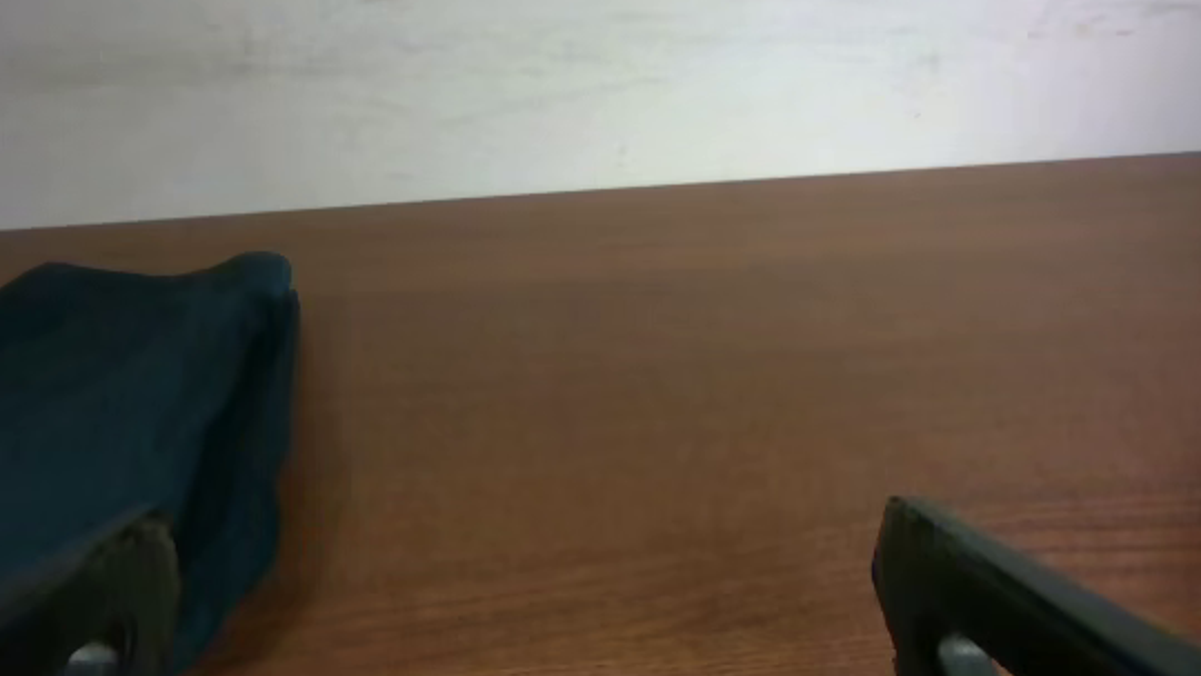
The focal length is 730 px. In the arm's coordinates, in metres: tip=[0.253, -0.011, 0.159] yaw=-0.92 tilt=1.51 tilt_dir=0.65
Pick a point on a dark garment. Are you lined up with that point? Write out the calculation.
Dark garment: at (56, 412)
Going straight down, the gripper lands: below the picture
Offset right in the picture ≈ -0.218 m
Offset up in the picture ≈ 0.187 m
Picture right, in the arm's axes = (cos(yaw), sin(yaw)) = (cos(-0.92), sin(-0.92)) = (0.606, -0.796)
Picture up, in the arm's axes = (-sin(yaw), cos(yaw)) = (0.796, 0.606)
Move = offset right · picture right + offset up · picture up = -0.218 · (0.606, -0.796) + 0.187 · (0.796, 0.606) = (0.017, 0.287) m
Goal = tip + move = (0.253, -0.011) + (0.017, 0.287) = (0.270, 0.276) m
Length of the move = √(0.017² + 0.287²) = 0.288 m
Lined up (within 0.02 m)? 0.288 ≥ 0.02, so no
